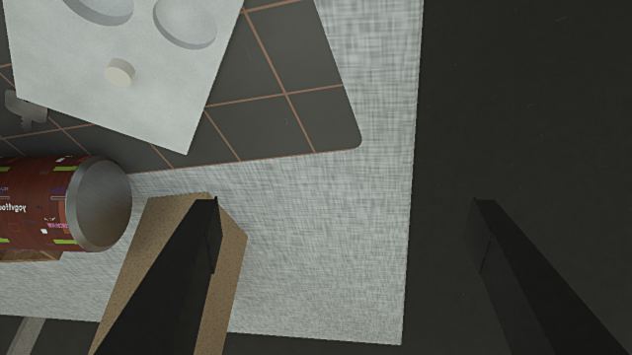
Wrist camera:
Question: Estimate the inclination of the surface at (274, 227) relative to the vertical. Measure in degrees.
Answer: 90 deg

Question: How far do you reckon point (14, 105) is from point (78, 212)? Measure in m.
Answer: 0.087 m

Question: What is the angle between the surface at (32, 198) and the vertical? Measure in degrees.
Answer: 28 deg

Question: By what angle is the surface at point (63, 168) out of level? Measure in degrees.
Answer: 79 deg

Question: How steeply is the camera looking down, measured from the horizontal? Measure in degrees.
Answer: 35 deg

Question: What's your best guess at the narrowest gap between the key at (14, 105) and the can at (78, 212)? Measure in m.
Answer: 0.020 m

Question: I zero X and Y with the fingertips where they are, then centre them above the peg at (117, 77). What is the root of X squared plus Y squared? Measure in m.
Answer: 0.151 m

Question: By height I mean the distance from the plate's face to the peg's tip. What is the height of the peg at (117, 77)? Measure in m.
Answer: 0.007 m

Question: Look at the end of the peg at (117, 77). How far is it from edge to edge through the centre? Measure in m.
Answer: 0.015 m

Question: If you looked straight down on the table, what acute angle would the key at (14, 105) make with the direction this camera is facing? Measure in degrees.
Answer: 26 deg

